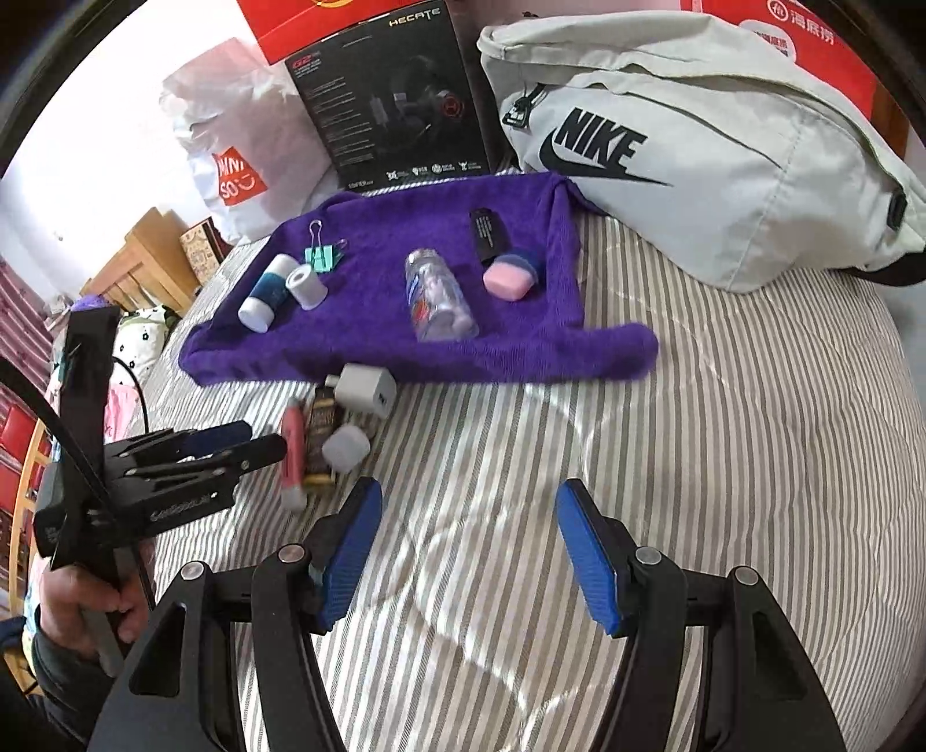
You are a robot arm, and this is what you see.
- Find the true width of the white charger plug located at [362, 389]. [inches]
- About 1.2 in.
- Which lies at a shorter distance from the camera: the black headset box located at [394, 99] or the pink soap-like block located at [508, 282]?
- The pink soap-like block.
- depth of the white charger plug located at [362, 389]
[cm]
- About 20.8 cm.
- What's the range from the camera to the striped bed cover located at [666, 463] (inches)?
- About 6.7 in.
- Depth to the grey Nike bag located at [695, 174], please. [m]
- About 0.162 m.
